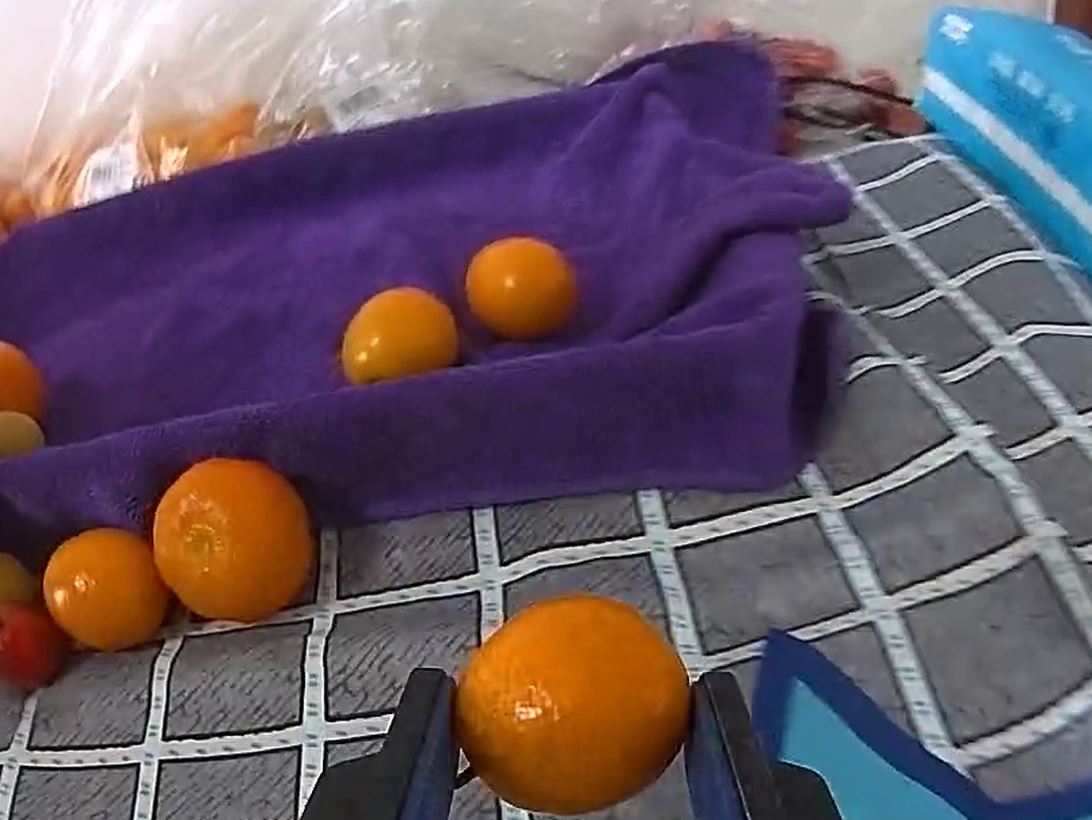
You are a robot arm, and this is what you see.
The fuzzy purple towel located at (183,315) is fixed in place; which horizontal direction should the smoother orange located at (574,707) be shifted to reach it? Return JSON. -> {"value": "left"}
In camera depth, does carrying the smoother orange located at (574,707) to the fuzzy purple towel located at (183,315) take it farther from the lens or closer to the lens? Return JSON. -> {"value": "farther"}
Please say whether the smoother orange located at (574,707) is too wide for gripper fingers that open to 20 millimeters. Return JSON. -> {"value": true}
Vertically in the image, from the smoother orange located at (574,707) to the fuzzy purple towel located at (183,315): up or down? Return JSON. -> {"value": "up"}
